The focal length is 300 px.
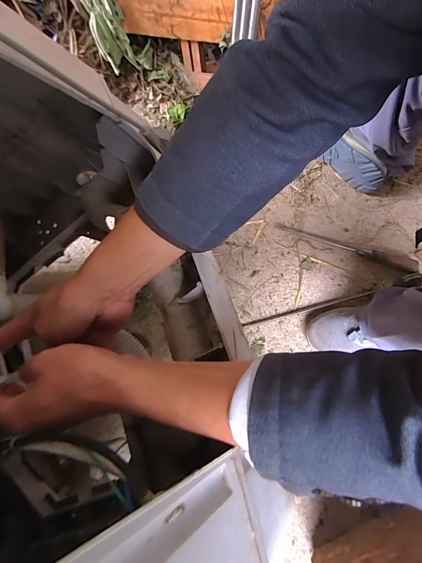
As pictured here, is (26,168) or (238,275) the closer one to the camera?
(26,168)

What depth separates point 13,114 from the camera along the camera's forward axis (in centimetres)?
44.3

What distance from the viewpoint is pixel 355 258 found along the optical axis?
60.7cm

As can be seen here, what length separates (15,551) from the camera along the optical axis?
0.50 meters

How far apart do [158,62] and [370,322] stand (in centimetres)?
81.9

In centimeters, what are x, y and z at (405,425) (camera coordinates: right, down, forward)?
(12.2, 8.9, 17.1)

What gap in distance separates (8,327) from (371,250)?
2.043 ft

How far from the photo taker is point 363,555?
40.5cm

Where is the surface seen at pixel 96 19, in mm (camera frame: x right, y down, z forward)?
(-213, -519, 619)

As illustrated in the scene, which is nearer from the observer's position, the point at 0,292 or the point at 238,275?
the point at 0,292

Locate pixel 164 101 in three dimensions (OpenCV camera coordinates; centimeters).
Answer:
(-10.6, -46.8, 78.9)

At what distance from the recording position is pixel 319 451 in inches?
7.47

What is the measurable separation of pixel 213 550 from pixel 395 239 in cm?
63.3

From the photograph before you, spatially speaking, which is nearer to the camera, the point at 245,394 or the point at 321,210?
the point at 245,394

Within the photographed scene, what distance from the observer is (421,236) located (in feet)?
1.32

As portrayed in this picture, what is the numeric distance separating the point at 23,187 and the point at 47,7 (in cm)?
49.2

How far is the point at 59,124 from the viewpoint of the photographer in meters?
0.46

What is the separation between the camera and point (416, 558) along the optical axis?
355mm

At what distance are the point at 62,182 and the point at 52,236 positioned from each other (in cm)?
9.2

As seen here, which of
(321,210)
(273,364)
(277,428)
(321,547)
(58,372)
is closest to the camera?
(277,428)

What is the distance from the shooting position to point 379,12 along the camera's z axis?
0.487 feet

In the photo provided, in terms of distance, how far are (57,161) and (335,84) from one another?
1.469 ft

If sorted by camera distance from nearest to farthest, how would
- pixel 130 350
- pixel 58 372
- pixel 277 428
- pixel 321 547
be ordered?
pixel 277 428 → pixel 58 372 → pixel 130 350 → pixel 321 547
